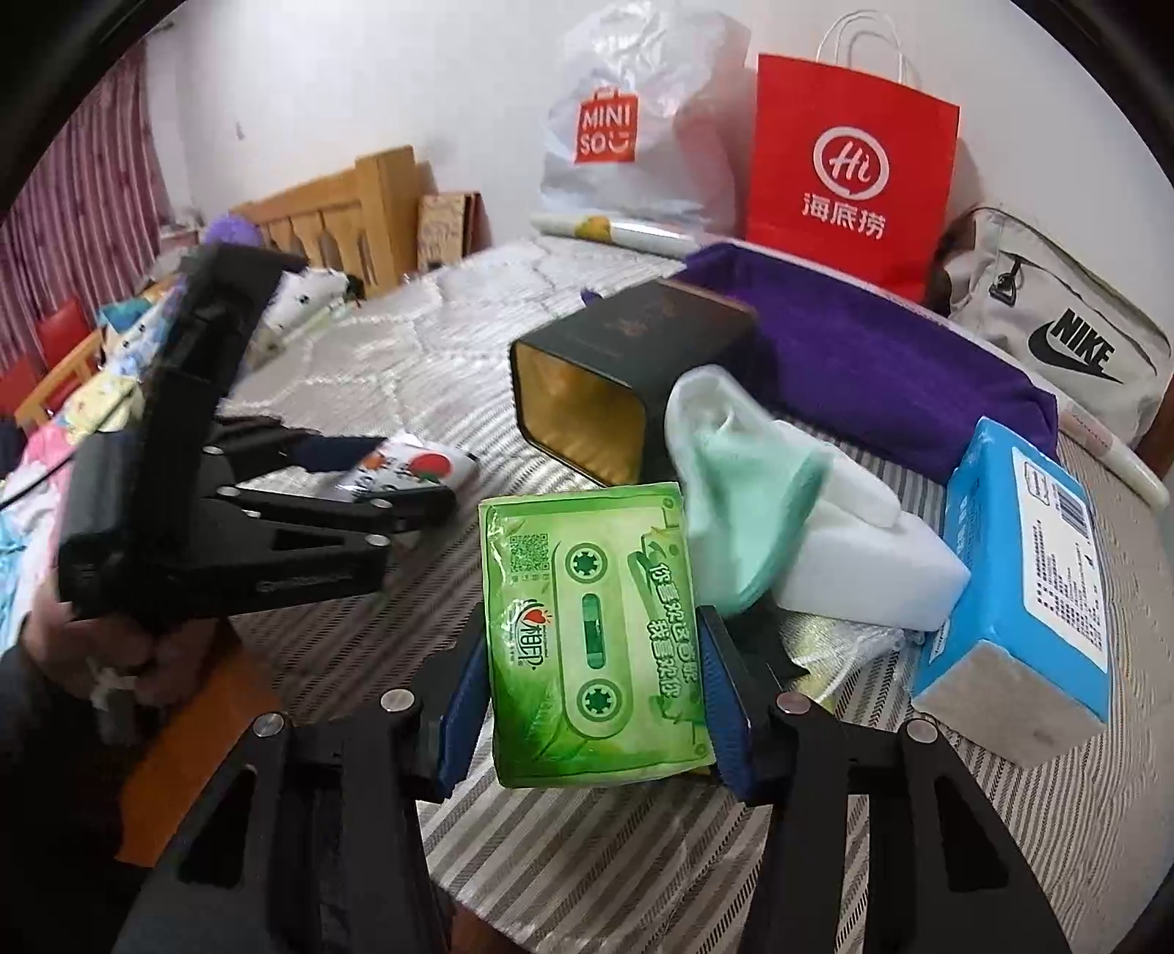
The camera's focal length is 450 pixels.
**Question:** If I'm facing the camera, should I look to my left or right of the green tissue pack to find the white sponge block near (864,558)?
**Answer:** Left

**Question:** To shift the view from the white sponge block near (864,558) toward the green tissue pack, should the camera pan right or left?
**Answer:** Left

